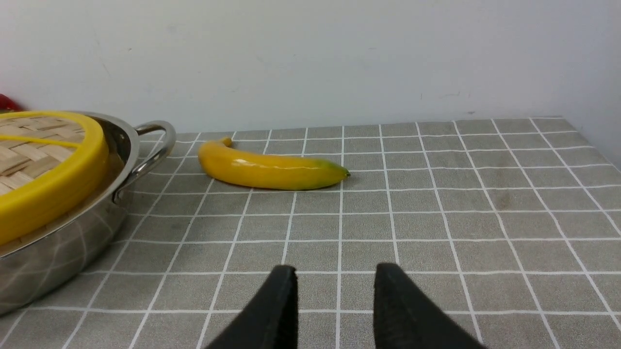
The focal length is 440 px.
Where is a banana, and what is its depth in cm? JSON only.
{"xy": [246, 168], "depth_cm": 45.6}
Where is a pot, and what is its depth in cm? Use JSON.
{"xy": [44, 260], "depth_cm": 30.2}
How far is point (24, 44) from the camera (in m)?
0.547
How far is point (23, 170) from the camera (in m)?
0.360
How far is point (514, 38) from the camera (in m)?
0.519
